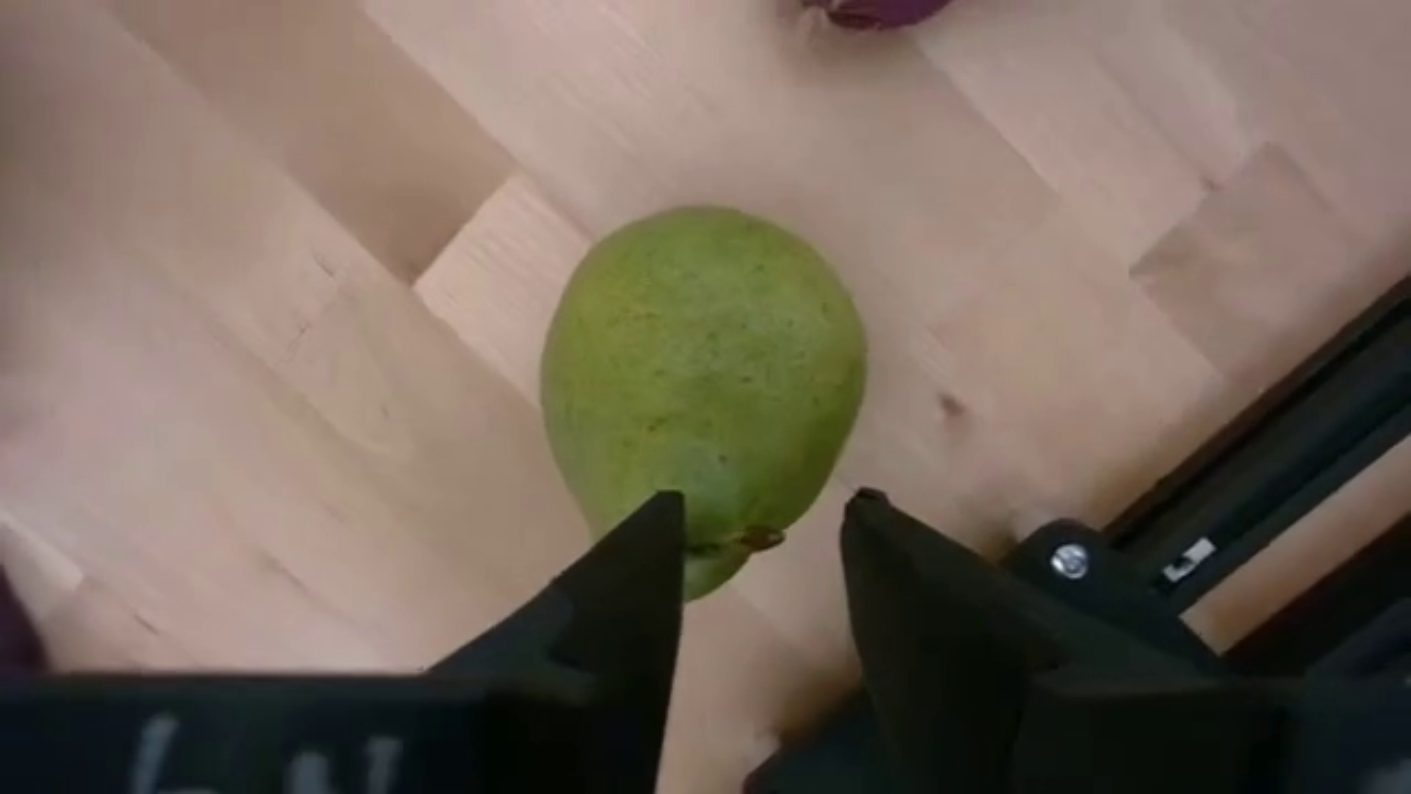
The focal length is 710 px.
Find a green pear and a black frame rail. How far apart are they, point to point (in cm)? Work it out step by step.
Green pear: pixel (704, 387), depth ≈ 11.8 cm
Black frame rail: pixel (1235, 462), depth ≈ 18.2 cm
Difference across the image ≈ 13.9 cm
Depth difference = 18.2 − 11.8 = 6.4 cm
Total distance = √(difference across the image² + depth difference²) = √(13.9² + 6.4²) = 15.3 cm
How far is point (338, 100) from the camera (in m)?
0.191
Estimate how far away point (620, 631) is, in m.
0.063
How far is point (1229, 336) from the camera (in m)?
0.187
